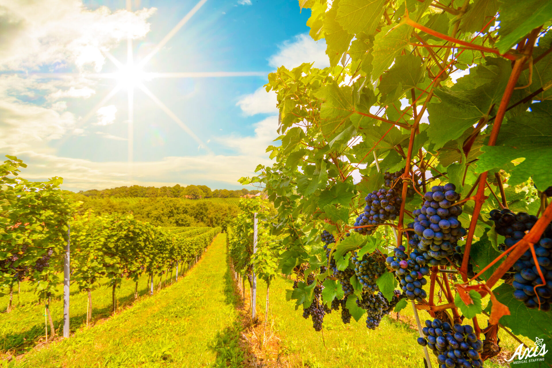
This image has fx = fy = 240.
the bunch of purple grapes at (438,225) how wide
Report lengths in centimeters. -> From the image, the width of the bunch of purple grapes at (438,225) is estimated at 10.8 centimeters.
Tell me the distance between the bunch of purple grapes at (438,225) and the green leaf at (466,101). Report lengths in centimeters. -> A straight line from the bunch of purple grapes at (438,225) to the green leaf at (466,101) would be 25.0 centimeters long.
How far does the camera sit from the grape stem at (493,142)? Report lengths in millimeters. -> The grape stem at (493,142) sits 453 millimeters from the camera.
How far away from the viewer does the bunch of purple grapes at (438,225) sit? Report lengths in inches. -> Along the camera's viewing axis, the bunch of purple grapes at (438,225) is 19.2 inches out.
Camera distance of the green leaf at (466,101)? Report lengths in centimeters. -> Relative to the camera, the green leaf at (466,101) sits at a depth of 47.7 centimeters.
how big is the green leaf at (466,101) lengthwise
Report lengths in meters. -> The longest visible dimension of the green leaf at (466,101) is 0.219 meters.
